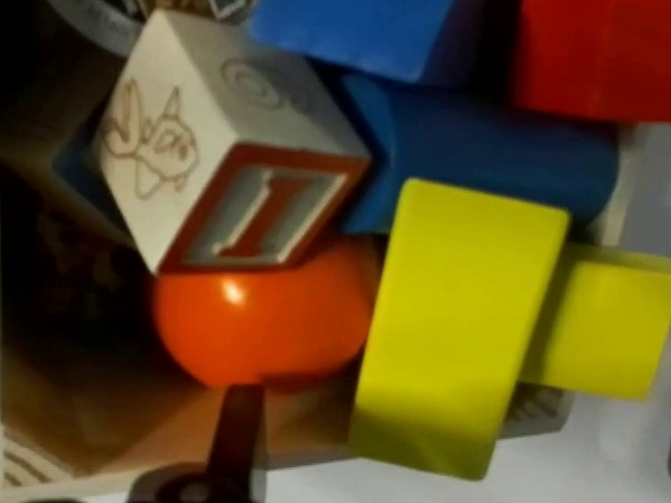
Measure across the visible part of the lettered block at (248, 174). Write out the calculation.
Actual size ≈ 4.1 cm
Edge pixels: (108, 108), (333, 214)
Size in the image = sqrt((333 - 108)^2 + (214 - 108)^2) = 249 px
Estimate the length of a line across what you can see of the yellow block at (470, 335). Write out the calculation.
Actual size ≈ 2.9 cm
Edge pixels: (375, 313), (526, 348)
Size in the image = sqrt((526 - 375)^2 + (348 - 313)^2) = 155 px
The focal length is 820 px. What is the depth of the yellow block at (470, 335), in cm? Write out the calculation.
Distance = focal length * actual size / size in the image = 820 * 2.9 / 155 = 15.3 cm
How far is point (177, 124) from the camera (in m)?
0.124
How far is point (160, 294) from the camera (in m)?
0.164
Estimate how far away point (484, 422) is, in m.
0.158
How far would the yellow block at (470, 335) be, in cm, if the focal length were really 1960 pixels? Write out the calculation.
Distance = focal length * actual size / size in the image = 1960 * 2.9 / 155 = 36.7 cm
